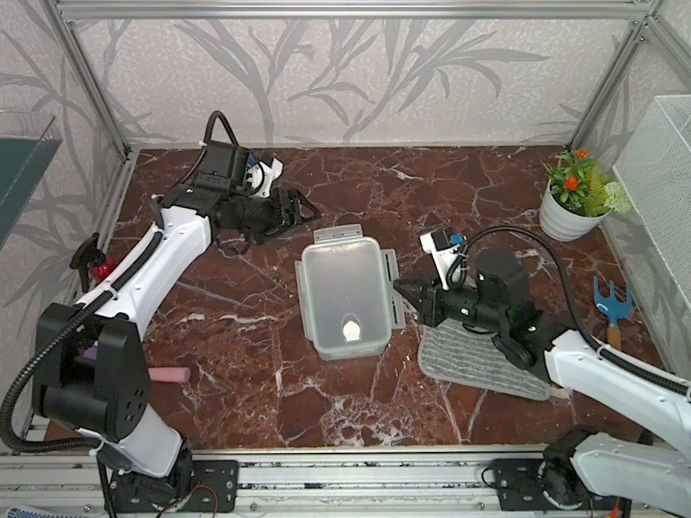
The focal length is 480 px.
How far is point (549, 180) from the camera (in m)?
1.001
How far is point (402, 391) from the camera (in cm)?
84.5
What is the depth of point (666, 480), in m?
0.508
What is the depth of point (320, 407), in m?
0.828
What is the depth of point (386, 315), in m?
0.821
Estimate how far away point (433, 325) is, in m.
0.723
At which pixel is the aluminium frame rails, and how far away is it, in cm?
(644, 9), 95.2 cm
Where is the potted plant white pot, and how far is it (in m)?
(557, 222), 0.990 m
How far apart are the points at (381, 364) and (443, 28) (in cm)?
70.2
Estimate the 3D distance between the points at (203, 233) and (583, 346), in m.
0.485
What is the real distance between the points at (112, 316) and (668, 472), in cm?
60.5
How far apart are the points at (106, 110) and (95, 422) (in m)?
0.867
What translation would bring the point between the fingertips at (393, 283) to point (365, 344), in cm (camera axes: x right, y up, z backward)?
-4.8, -10.8, -1.2
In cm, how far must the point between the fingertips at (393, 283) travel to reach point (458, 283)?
12.2
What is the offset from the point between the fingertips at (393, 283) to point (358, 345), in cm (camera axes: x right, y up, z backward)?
-6.0, -10.9, -0.9
